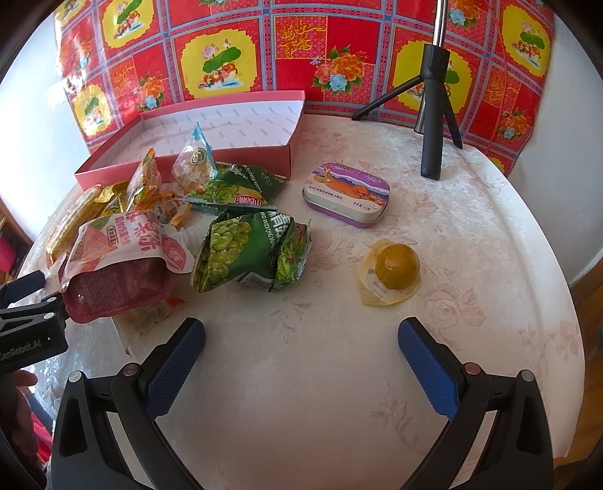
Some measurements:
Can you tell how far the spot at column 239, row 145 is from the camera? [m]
0.222 meters
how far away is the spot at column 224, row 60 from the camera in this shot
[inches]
8.7 inches
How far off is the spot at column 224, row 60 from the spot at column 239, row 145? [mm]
152 millimeters
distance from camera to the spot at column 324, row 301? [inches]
4.8 inches
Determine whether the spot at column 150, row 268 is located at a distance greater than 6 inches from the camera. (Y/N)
N
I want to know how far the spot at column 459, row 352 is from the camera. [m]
0.101 meters
